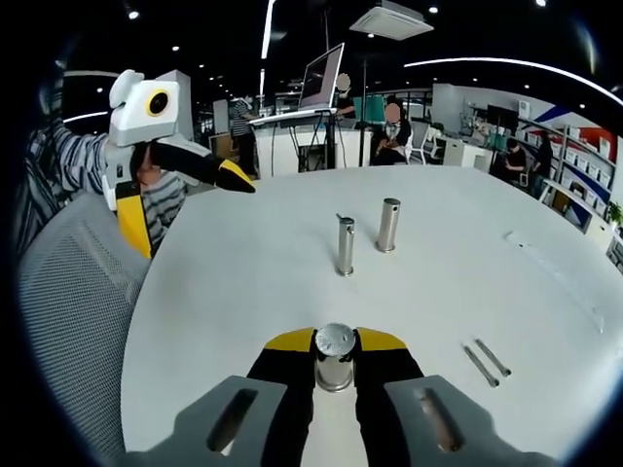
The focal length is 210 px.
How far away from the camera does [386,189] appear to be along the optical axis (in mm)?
434

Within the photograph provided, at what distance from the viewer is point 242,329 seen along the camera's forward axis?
155 mm

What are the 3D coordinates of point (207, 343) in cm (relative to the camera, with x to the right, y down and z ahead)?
(-10.0, 9.2, 13.7)

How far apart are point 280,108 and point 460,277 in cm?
490.4

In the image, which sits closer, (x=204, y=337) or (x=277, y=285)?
(x=204, y=337)

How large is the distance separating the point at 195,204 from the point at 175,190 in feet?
1.177

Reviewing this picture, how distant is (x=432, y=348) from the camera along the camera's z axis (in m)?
0.133

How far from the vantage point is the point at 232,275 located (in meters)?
0.211

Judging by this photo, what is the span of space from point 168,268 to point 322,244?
0.707 ft

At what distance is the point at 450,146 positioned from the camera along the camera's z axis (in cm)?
263.1

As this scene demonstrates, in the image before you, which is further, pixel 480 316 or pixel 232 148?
pixel 232 148

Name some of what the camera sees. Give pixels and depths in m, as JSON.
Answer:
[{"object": "gripped pin", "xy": [333, 359], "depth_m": 0.087}]

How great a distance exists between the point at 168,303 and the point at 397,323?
0.235 metres

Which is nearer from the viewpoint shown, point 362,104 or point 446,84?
point 362,104

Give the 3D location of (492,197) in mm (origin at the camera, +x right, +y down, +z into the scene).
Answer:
(485, -113, 439)

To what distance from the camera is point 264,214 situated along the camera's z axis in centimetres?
33.5

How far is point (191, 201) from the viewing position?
0.409m

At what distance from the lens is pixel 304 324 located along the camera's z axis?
0.163 metres
